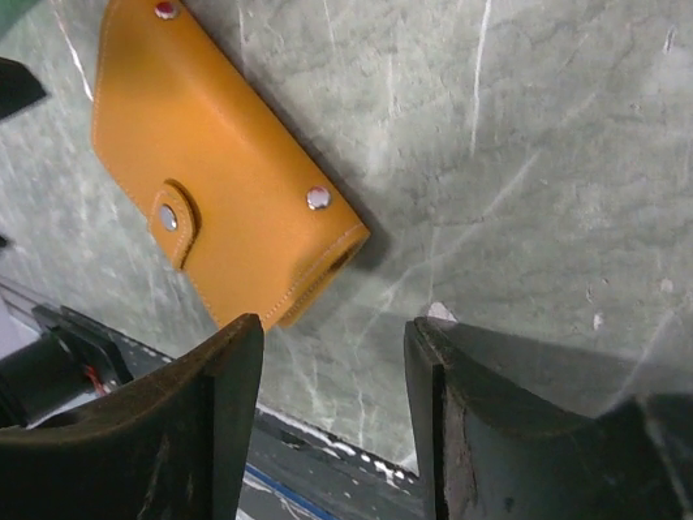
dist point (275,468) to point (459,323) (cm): 18.4
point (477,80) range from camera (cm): 10.6
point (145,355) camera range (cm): 35.2
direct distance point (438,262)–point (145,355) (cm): 27.8
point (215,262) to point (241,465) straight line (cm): 7.6
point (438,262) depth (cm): 13.5
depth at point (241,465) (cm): 12.0
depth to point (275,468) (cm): 27.9
